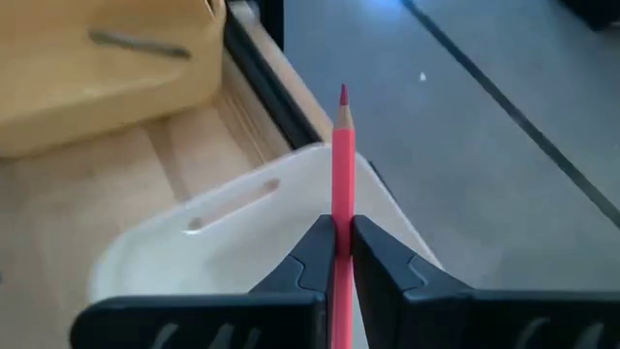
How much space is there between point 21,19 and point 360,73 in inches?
51.73

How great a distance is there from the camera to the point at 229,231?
18.4cm

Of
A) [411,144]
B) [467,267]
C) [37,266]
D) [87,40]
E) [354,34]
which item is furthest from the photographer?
[354,34]

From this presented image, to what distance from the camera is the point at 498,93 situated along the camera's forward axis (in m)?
1.50

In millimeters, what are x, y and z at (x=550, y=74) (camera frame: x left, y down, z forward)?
(-1214, -525, 1611)

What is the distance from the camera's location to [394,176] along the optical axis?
1235 mm

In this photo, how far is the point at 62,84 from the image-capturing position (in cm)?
24.8

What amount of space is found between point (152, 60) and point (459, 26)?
1.82m

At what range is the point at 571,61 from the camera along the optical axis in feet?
5.50

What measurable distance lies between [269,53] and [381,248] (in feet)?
0.76

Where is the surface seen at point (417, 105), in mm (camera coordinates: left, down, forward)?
(-450, -314, 1402)

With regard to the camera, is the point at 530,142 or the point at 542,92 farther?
the point at 542,92

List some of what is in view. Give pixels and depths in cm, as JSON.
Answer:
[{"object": "pink pencil", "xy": [341, 166], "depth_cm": 10.0}]

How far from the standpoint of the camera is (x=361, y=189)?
17.6cm

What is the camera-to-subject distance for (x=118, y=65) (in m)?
0.26

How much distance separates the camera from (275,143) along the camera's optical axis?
253 mm

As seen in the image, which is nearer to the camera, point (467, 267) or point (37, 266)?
point (37, 266)

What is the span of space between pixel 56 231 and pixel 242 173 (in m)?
0.12
